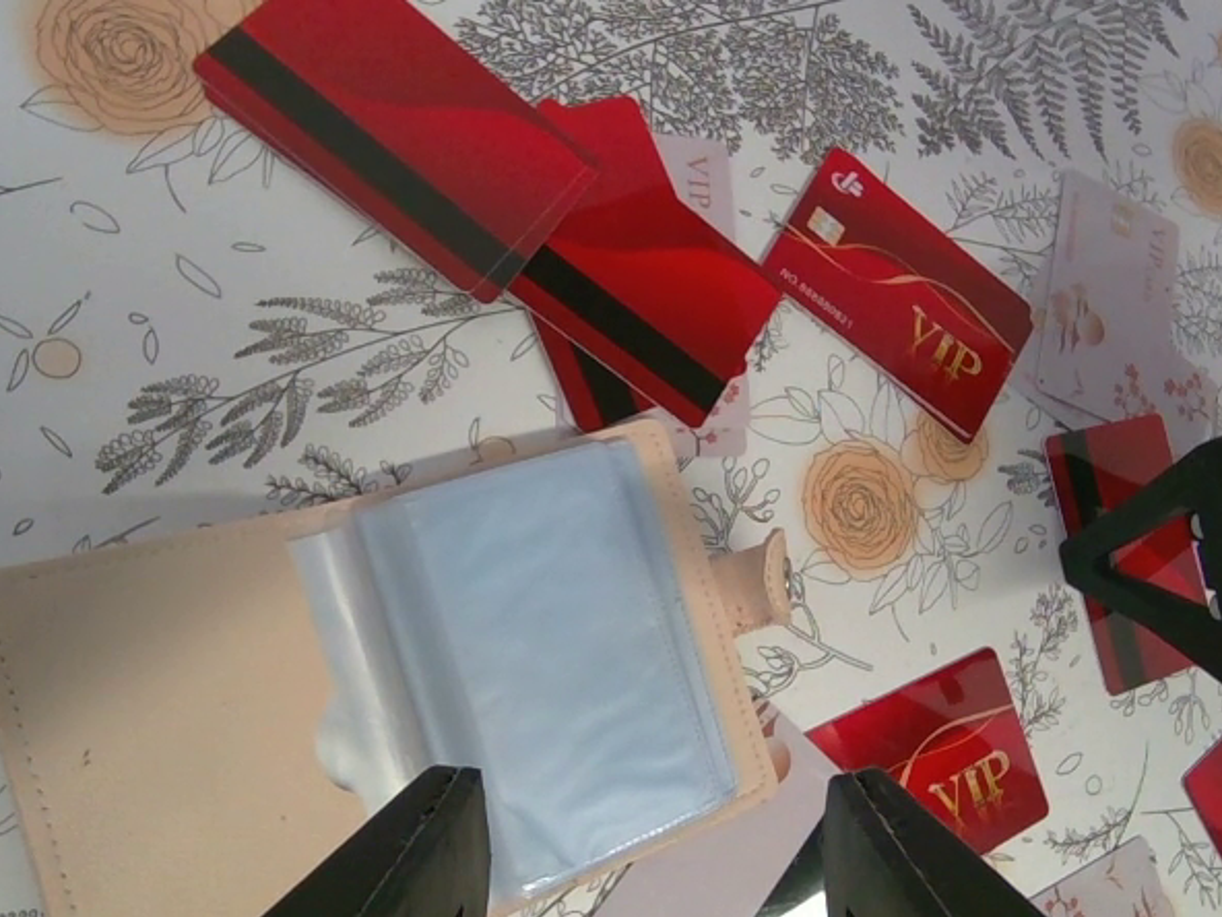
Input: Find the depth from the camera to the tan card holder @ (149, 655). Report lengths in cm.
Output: 17.6 cm.
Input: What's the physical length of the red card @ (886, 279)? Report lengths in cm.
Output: close to 8.7 cm
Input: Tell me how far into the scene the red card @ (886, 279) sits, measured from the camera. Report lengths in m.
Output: Roughly 0.275 m.
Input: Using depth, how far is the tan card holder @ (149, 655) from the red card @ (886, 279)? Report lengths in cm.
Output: Roughly 22.2 cm.
